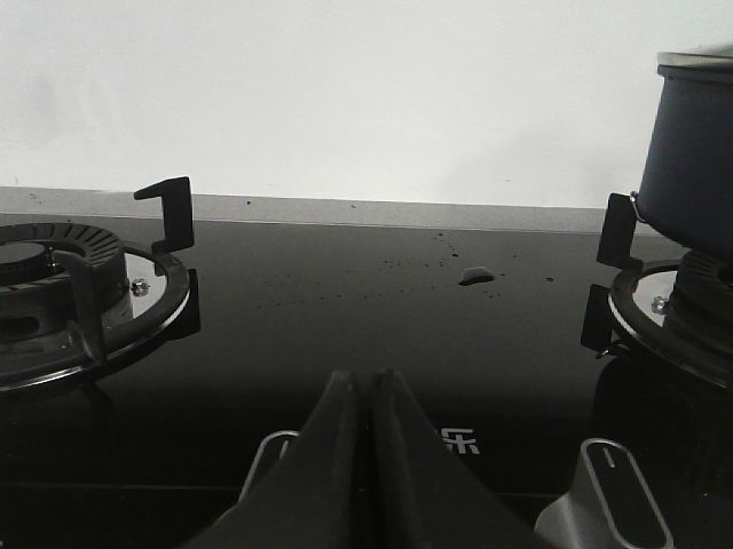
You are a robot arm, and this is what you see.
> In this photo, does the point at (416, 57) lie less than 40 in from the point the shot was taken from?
yes
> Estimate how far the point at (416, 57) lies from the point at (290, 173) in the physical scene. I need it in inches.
Looks like 6.4 in.
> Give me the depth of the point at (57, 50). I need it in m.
Estimated at 0.519 m.
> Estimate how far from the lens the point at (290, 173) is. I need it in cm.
Approximately 56.3 cm.
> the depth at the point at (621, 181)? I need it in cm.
Somewhere near 56.3 cm.
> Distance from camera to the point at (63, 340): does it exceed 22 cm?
yes
